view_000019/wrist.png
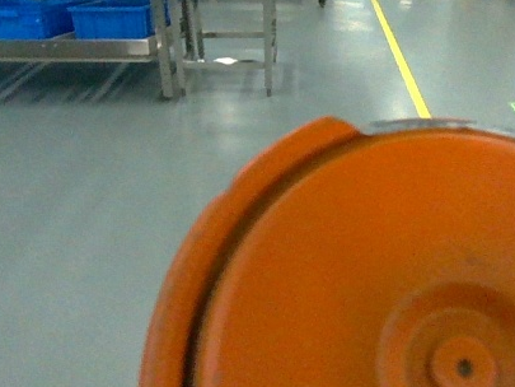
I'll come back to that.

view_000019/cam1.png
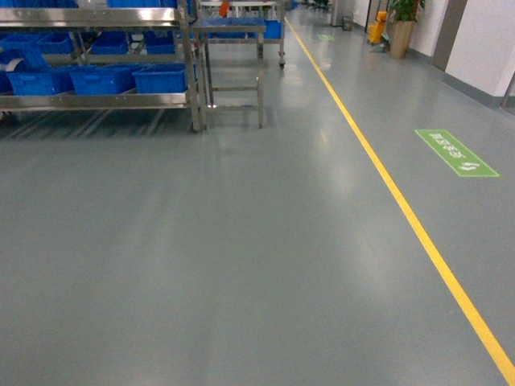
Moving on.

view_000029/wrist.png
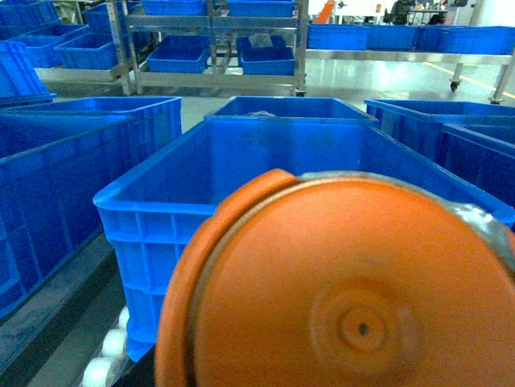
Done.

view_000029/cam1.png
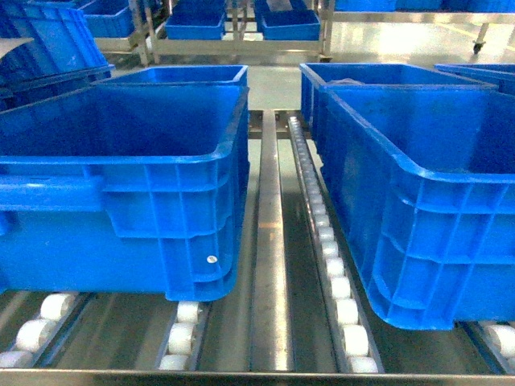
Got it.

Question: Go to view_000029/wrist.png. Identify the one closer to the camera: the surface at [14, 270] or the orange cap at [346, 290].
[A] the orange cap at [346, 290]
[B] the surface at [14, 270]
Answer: A

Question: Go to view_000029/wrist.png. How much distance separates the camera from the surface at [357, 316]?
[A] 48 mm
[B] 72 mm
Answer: B

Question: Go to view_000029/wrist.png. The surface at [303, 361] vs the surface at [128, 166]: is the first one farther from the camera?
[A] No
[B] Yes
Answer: A

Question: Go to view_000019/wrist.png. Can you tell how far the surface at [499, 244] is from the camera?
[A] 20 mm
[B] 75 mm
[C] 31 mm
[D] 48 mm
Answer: B

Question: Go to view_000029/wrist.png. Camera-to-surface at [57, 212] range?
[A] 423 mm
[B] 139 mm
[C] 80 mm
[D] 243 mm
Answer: A

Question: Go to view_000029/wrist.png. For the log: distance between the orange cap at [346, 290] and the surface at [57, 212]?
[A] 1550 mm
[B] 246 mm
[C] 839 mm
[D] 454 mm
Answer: D

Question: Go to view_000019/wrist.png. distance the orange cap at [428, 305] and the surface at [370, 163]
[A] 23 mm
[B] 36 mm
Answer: A

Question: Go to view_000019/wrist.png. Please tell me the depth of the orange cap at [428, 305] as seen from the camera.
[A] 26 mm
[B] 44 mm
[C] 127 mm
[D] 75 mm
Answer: D

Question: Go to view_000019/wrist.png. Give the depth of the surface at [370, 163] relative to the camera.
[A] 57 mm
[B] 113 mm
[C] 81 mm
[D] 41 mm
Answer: C

